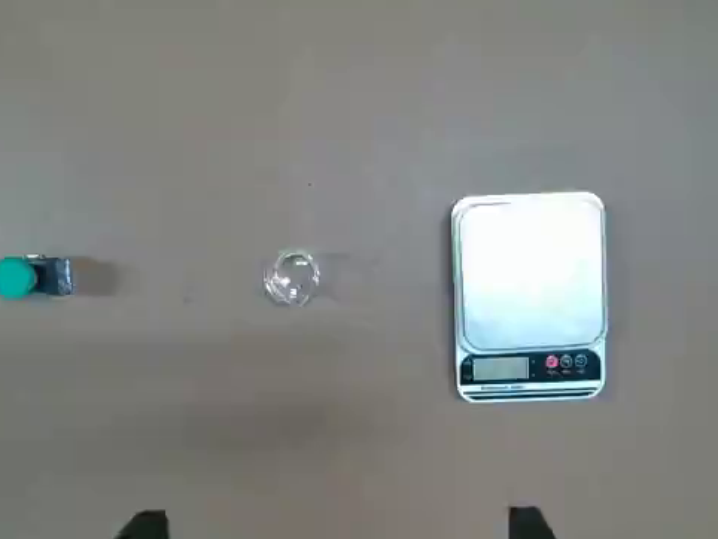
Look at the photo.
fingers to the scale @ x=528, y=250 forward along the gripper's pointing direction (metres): 0.397
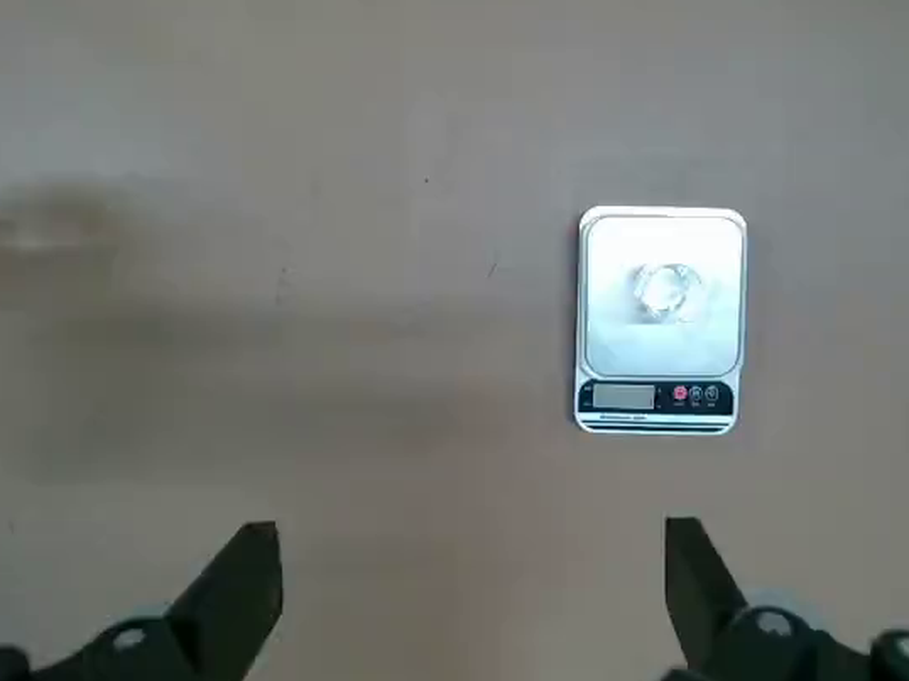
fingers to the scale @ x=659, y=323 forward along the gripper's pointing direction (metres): 0.412
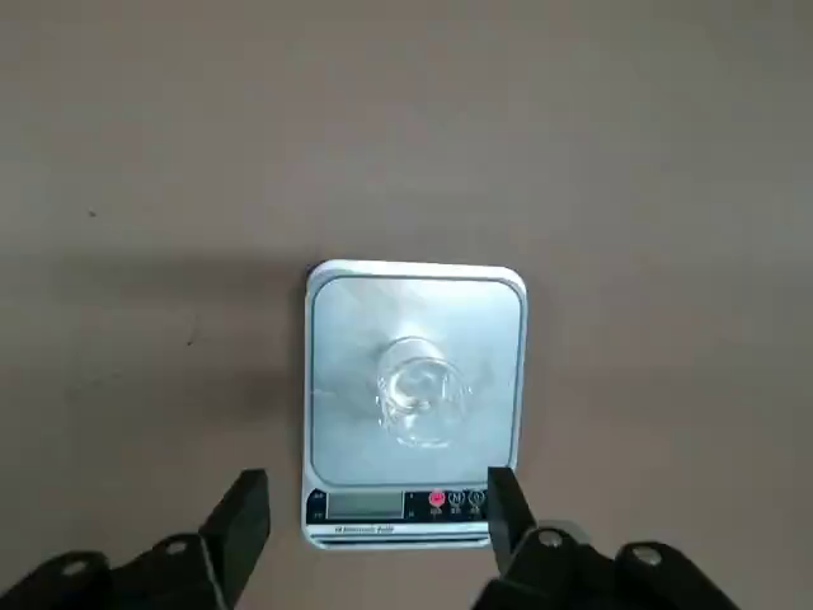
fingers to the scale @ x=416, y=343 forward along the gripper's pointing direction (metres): 0.160
